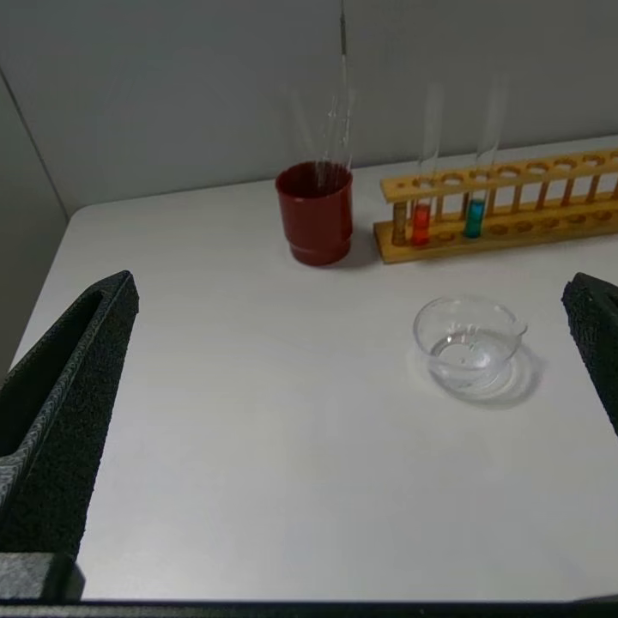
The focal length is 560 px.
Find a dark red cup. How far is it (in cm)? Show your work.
Pixel: (317, 209)
Edges: (313, 162), (315, 264)
Apparent span = sqrt((315 - 313)^2 + (264 - 162)^2) = 102 px
Real span ≈ 11.1 cm
Distance = focal length * real span / apparent span = 560 * 11.1 / 102 = 60.9 cm
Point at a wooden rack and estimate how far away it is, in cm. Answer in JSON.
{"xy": [576, 211], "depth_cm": 60.1}
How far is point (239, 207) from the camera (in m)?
0.710
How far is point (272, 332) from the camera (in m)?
0.546
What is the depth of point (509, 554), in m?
0.369
